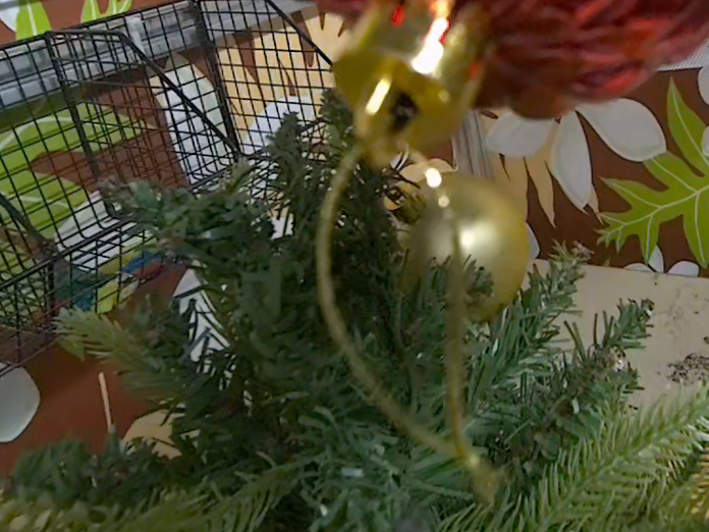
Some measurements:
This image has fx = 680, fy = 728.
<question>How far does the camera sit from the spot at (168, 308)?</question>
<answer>Roughly 22.1 cm</answer>
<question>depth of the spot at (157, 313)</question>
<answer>Roughly 22.0 cm</answer>
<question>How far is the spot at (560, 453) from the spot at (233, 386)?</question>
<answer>Roughly 9.9 cm</answer>
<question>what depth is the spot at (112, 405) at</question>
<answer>Roughly 62.8 cm</answer>
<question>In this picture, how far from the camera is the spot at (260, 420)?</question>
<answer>Roughly 21.7 cm</answer>
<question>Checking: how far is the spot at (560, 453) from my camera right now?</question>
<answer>Roughly 21.8 cm</answer>
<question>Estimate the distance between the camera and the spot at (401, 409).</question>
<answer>Roughly 21.6 cm</answer>
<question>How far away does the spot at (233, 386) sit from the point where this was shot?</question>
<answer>Roughly 22.0 cm</answer>
